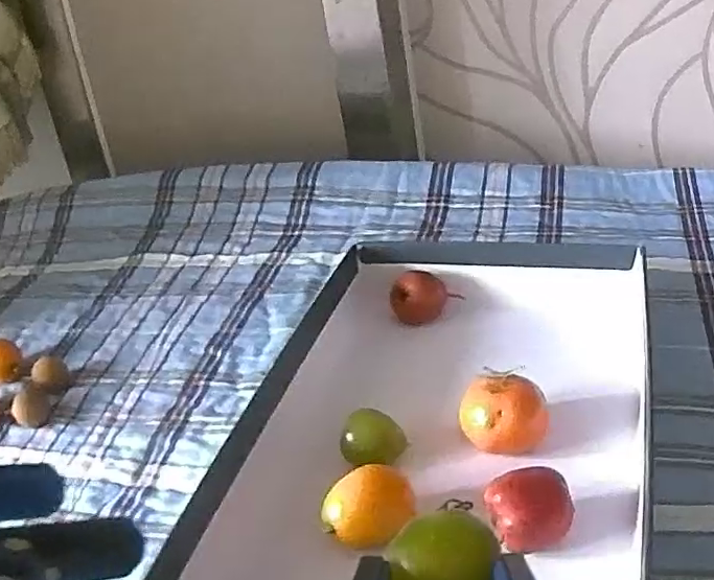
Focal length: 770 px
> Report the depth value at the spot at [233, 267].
Approx. 22.6 inches.
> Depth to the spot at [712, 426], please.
Approx. 13.5 inches.
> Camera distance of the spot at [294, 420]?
Approx. 14.7 inches.
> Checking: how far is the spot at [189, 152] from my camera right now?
Approx. 31.6 inches.
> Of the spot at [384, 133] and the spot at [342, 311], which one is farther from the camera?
The spot at [384, 133].
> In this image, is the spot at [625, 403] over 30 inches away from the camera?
No.
